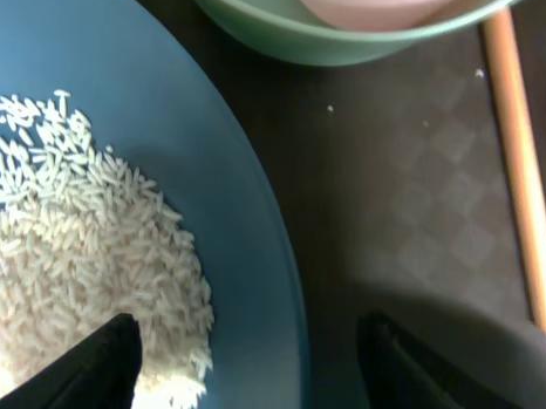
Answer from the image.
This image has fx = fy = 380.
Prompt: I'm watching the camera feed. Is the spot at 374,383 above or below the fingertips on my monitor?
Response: The spot at 374,383 appears below the fingertips in the photo.

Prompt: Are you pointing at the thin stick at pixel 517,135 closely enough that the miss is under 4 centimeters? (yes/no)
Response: no

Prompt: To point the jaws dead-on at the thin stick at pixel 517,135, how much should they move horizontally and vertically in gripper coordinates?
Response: You'd move 9.1 centimeters to the right and 3.6 centimeters up.

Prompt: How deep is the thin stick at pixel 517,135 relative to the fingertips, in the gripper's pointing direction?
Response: Something like 5.2 centimeters.

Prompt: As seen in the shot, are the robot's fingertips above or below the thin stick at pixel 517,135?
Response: In the shot, the robot's fingertips are below the thin stick at pixel 517,135.

